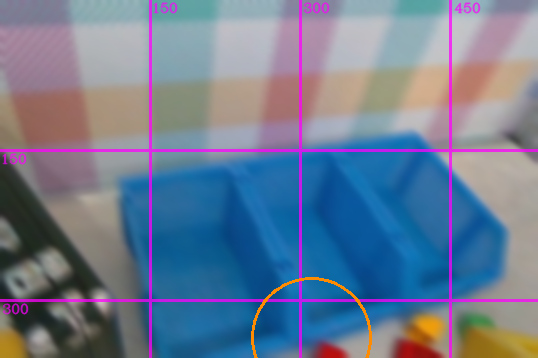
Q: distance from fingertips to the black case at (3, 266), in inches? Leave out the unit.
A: 11.3
